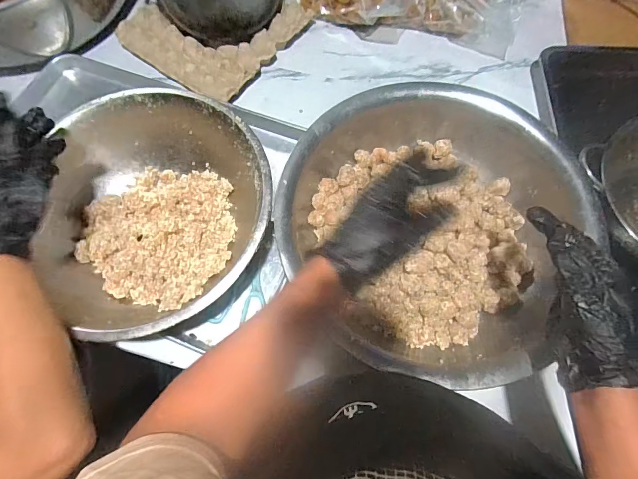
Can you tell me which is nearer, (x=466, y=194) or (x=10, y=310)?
(x=10, y=310)

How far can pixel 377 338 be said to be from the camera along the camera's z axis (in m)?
0.491

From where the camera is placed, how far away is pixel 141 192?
1.827 feet

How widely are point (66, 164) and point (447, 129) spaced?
59.6 cm

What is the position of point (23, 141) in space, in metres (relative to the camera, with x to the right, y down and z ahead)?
(-0.346, -0.115, 0.415)

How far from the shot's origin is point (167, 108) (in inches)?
21.11

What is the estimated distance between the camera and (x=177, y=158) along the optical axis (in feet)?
1.950

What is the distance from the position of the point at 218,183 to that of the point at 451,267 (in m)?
0.380

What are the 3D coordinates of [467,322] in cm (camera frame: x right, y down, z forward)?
(19.8, 11.1, 47.4)

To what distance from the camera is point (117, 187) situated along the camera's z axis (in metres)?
0.583

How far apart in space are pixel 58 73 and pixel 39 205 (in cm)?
43.8

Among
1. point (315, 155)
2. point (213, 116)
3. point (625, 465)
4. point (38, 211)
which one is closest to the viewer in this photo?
point (625, 465)

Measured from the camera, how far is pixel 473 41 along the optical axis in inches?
27.61

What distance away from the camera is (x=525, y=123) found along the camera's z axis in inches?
19.55

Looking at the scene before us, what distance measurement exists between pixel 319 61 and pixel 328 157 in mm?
254

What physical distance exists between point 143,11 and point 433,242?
727 millimetres

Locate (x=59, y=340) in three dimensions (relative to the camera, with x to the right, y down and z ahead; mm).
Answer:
(-268, 104, 367)

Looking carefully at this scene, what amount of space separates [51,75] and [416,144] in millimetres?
700

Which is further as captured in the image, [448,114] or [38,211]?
[448,114]

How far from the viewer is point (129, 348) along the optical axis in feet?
1.734

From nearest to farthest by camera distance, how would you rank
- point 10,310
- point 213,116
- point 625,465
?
point 625,465 → point 10,310 → point 213,116

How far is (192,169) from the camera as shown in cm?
60.1

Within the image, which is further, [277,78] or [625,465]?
[277,78]
